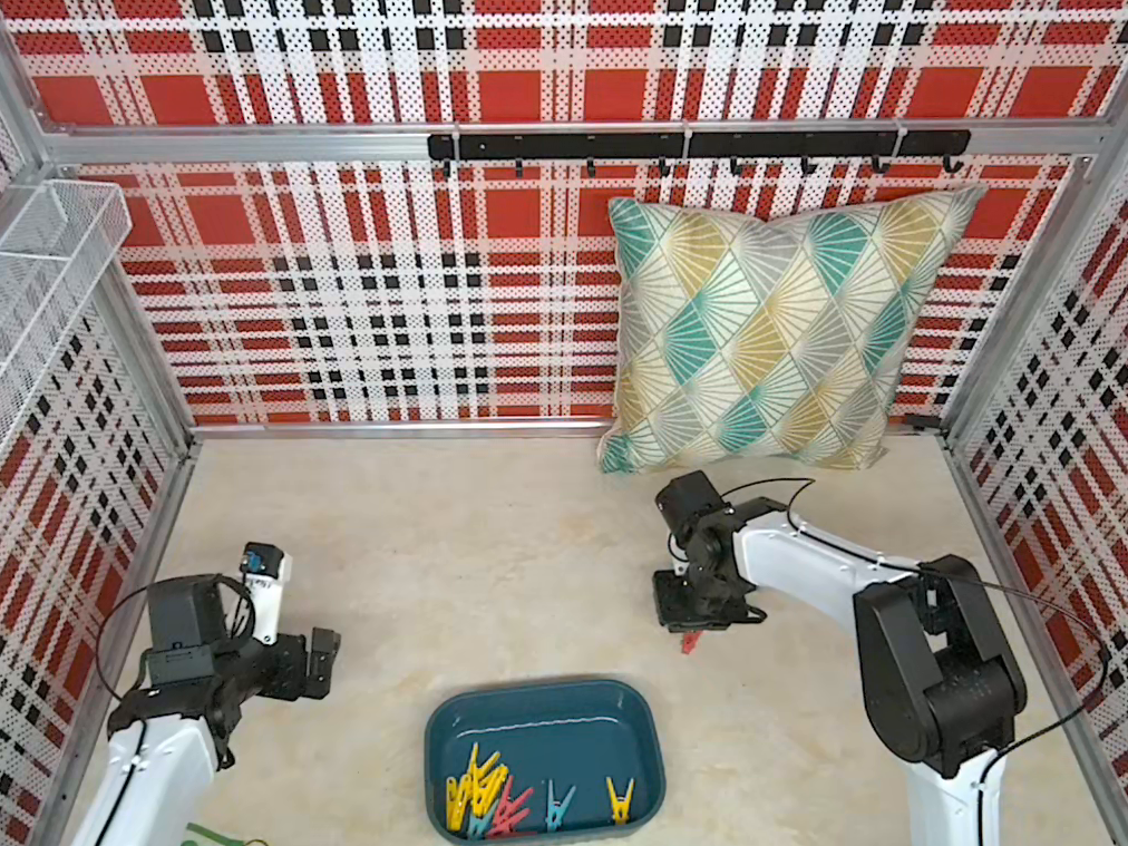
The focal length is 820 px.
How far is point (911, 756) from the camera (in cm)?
57.5
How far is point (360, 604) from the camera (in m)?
1.051
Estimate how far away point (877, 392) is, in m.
1.068
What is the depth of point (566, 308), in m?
1.142
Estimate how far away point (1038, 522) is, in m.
1.087
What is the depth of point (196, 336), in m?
1.160
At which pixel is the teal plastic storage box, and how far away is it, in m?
(606, 727), 0.933 m
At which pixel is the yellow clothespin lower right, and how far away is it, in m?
(620, 805), 0.866 m
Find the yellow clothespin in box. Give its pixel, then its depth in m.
(477, 789), 0.867 m
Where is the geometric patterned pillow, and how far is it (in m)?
(779, 338), 0.956 m
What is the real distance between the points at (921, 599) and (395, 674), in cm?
60.8
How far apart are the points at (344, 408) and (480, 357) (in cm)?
23.9
